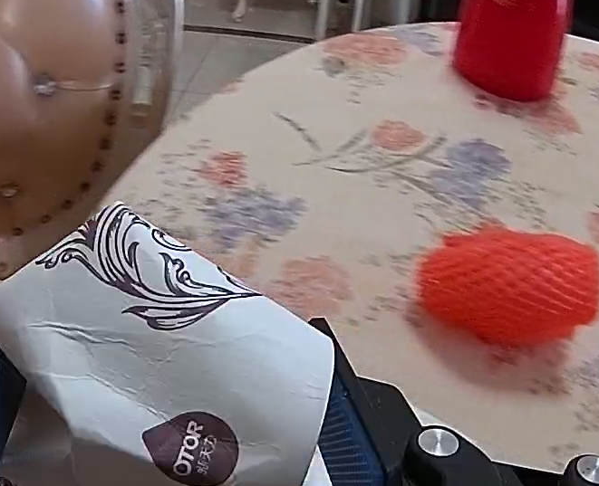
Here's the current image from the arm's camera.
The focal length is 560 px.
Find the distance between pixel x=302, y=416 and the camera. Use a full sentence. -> The distance from the camera to pixel x=302, y=416 comes out to 8.8 centimeters.
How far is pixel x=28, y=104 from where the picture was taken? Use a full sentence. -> From where the picture was taken, pixel x=28, y=104 is about 48.6 centimeters away.
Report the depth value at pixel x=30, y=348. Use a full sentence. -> The distance from the camera to pixel x=30, y=348 is 8.4 centimeters.
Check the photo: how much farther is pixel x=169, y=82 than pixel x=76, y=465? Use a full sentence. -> Subtracting the depth of pixel x=76, y=465 from that of pixel x=169, y=82 gives 47.7 centimeters.
